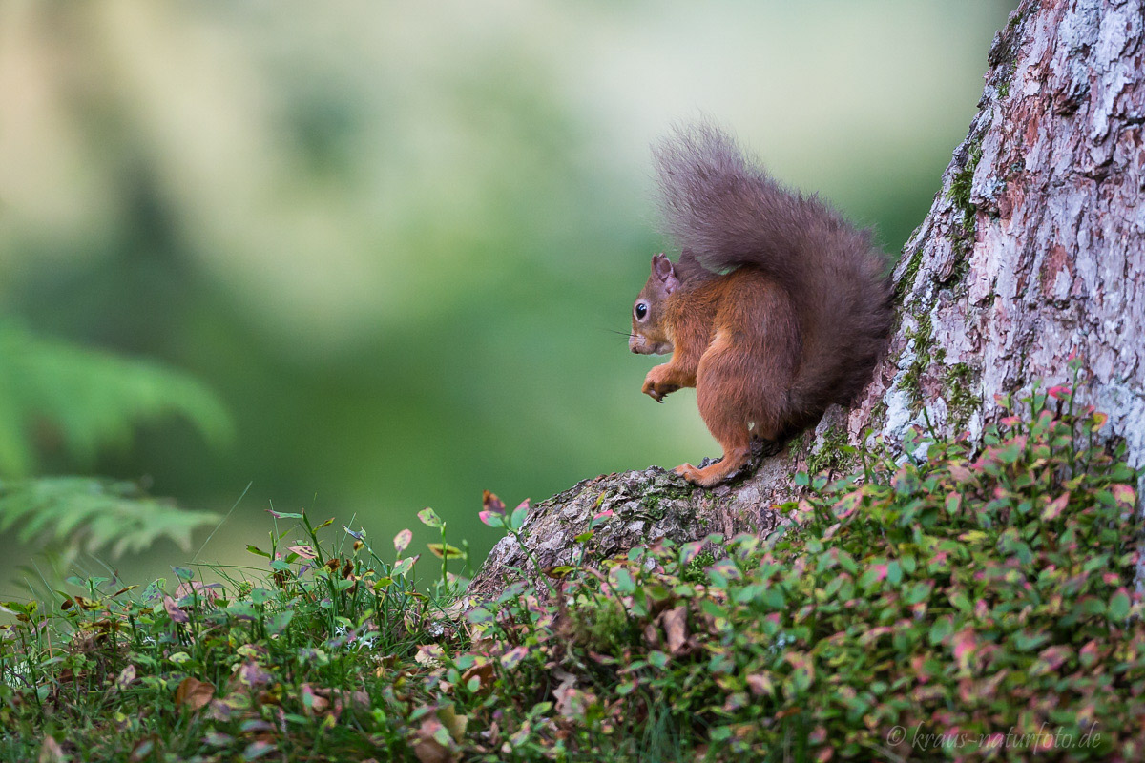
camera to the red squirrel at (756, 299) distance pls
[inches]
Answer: 26.6
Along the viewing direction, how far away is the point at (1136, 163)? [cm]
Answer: 53.2
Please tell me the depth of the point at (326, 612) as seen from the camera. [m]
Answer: 0.603
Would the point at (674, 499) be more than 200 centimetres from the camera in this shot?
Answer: Nope
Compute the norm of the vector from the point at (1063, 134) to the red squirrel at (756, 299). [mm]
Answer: 190
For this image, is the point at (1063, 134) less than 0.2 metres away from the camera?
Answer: Nope
